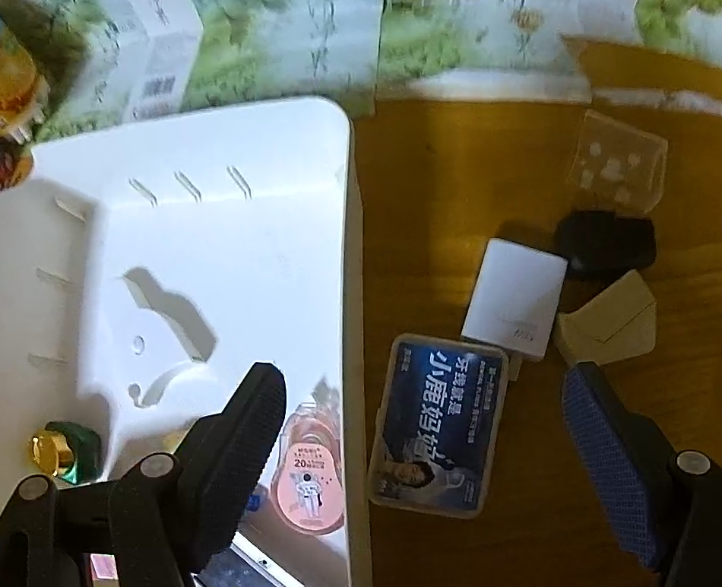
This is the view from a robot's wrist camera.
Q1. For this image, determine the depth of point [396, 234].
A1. I'd say 0.277 meters.

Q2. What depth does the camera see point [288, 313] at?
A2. Its depth is about 0.275 meters.

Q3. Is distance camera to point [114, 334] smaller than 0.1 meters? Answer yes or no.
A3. No.

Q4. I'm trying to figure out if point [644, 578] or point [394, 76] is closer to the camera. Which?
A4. It's point [644, 578].

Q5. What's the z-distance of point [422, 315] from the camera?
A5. Point [422, 315] sits about 0.264 meters away.

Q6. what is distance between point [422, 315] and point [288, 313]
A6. Just about 0.078 meters.

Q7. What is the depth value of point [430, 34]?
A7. 0.304 meters or so.

